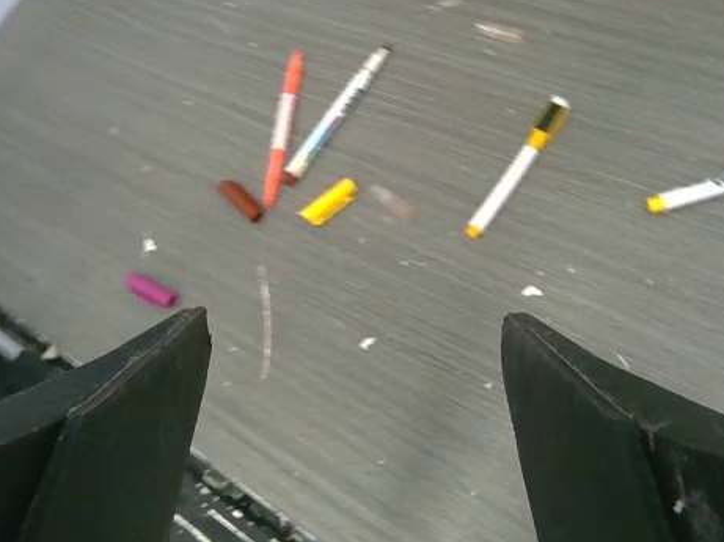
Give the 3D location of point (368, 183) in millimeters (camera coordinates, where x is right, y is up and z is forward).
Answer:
(4, 62, 433)

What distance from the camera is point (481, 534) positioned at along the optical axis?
339mm

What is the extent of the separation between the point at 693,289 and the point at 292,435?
0.253 m

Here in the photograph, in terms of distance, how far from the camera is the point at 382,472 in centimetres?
36.4

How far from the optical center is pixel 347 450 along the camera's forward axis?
14.71 inches

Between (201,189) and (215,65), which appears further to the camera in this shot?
(215,65)

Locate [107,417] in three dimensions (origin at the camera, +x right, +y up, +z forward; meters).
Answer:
(-0.038, -0.022, 0.092)

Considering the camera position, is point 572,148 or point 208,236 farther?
point 208,236

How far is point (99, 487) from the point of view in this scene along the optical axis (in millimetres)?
90

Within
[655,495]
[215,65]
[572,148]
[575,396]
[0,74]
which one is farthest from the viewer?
[0,74]

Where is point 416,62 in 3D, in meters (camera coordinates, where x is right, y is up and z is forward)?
(0.041, 0.157, 0.459)

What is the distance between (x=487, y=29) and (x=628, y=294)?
22.3 cm

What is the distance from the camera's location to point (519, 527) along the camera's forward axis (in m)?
0.336

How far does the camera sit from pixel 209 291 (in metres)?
0.437

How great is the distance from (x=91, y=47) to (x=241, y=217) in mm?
257

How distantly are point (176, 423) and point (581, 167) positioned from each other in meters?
0.338

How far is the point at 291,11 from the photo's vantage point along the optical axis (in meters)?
0.510

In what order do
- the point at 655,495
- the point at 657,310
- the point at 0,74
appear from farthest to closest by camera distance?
the point at 0,74 → the point at 657,310 → the point at 655,495

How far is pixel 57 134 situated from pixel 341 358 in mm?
338

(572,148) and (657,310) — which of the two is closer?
(657,310)

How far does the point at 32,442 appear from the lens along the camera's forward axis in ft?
0.236

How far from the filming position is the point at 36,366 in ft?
1.483

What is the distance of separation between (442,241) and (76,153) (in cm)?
32.8
